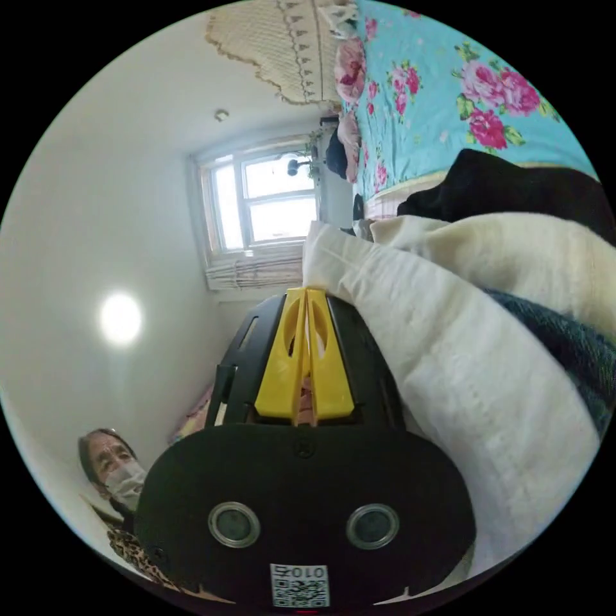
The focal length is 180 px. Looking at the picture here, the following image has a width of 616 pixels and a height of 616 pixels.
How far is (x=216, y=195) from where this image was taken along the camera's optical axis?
8.663 feet

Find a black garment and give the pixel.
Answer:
(514, 186)

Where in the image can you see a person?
(116, 468)

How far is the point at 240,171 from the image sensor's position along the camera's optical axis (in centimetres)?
241.1

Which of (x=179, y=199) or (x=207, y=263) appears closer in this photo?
(x=179, y=199)

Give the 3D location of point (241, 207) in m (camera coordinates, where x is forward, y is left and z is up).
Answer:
(2.737, 1.200, 1.864)

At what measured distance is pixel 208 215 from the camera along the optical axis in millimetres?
2742

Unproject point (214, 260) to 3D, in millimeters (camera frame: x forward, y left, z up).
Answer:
(3150, 1844, 1048)

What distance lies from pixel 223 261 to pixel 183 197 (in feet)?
4.626

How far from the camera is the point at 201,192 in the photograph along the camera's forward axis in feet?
8.136

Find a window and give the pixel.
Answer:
(256, 199)

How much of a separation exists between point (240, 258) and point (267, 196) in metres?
1.185

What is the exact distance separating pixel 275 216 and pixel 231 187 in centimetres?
98.9

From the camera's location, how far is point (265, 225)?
2.939m

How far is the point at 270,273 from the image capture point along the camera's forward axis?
2.988 meters

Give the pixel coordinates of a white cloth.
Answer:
(450, 371)

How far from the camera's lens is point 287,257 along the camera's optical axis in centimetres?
286.4

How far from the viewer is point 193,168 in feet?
7.267

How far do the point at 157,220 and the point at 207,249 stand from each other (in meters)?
1.166
